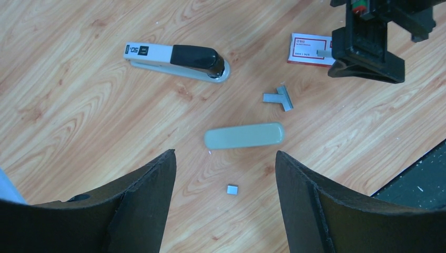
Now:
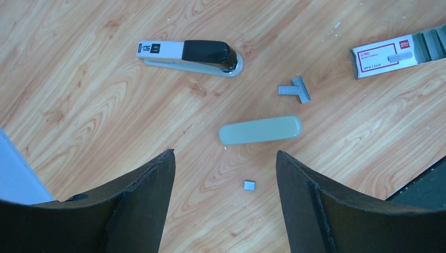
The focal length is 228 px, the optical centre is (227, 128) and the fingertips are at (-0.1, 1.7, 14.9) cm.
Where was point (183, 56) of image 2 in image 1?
[171, 60]
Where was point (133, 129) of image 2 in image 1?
[116, 131]
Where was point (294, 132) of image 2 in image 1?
[277, 138]
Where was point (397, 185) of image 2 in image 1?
[370, 191]
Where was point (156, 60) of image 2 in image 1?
[143, 63]
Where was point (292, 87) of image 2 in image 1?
[276, 95]
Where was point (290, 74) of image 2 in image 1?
[274, 83]
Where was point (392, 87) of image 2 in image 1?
[367, 99]
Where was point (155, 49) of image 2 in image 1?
[143, 51]
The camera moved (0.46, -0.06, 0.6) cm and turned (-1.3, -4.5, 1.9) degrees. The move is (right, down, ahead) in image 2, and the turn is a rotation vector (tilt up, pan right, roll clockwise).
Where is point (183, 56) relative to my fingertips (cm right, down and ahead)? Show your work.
Same point in image 1: (171, 60)
Lens distortion: small
Corrected for the turn = (171, 60) rotated by (1.3, 4.5, -1.9) degrees = (187, 57)
Parallax in x = 187 - 183 = 4 px, too small to triangulate
Estimated depth ~ 28.9 cm
Right of the camera = (x - centre x) * depth / focal length = (183 - 227) * 28.9 / 228 = -5.6 cm
Down from the camera = (y - centre y) * depth / focal length = (56 - 128) * 28.9 / 228 = -9.1 cm
From the fingertips = (right, down, depth) - fingertips = (-5.6, -9.1, 28.9) - (-0.1, 1.7, 14.9) = (-5.5, -10.8, 14.0) cm
Between the fingers? no
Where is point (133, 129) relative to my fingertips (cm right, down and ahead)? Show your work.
Same point in image 1: (116, 131)
Lens distortion: small
Corrected for the turn = (116, 131) rotated by (1.3, 4.5, -1.9) degrees = (137, 129)
Parallax in x = 137 - 133 = 4 px, too small to triangulate
Estimated depth ~ 36.4 cm
Right of the camera = (x - centre x) * depth / focal length = (133 - 227) * 36.4 / 228 = -15.0 cm
Down from the camera = (y - centre y) * depth / focal length = (129 - 128) * 36.4 / 228 = 0.2 cm
From the fingertips = (right, down, depth) - fingertips = (-15.0, 0.2, 36.4) - (-0.1, 1.7, 14.9) = (-14.9, -1.5, 21.5) cm
Between the fingers? no
